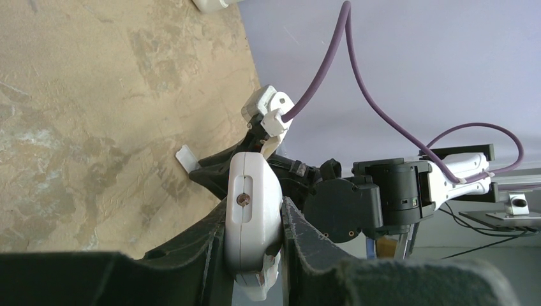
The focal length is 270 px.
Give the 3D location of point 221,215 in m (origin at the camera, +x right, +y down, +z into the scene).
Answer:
(-0.021, 0.024, 0.111)

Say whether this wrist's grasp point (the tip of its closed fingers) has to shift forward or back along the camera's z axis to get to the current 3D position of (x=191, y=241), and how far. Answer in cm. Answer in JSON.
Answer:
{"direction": "back", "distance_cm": 6.4}

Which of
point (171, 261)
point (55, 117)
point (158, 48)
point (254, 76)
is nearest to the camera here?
point (171, 261)

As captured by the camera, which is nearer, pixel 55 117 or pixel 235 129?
pixel 55 117

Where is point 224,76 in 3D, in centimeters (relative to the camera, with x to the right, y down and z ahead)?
(-9.7, -15.3, 52.7)

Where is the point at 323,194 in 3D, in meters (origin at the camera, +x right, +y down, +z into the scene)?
(0.044, 0.035, 0.249)

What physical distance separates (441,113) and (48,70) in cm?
80.9

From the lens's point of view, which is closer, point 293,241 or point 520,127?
point 293,241

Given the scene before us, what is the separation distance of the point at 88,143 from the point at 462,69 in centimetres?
77.4

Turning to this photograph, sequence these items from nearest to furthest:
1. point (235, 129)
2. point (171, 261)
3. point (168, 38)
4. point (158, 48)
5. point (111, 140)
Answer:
1. point (171, 261)
2. point (111, 140)
3. point (158, 48)
4. point (168, 38)
5. point (235, 129)

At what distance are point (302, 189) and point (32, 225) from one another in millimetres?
238

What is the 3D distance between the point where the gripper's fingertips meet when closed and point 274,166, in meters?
0.168

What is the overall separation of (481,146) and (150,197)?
490mm

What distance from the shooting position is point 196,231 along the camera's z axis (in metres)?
0.094

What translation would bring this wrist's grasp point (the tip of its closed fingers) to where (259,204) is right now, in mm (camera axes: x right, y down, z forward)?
(2, -6, -47)

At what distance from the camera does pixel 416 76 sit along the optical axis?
2.257ft

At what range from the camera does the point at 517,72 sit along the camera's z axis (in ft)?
2.106

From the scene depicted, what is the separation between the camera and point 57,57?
23.3 cm

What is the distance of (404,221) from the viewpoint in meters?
0.295

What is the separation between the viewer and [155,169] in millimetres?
330

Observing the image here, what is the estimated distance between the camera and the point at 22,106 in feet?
0.674

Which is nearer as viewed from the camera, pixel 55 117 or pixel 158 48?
pixel 55 117

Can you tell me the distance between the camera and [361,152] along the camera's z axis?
32.87 inches

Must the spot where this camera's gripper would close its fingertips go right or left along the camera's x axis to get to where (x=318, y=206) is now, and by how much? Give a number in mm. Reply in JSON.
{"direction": "right", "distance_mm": 47}

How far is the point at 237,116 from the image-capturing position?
0.564 meters

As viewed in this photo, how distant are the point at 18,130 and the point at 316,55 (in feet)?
2.080

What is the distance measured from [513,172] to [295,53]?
70.0 centimetres
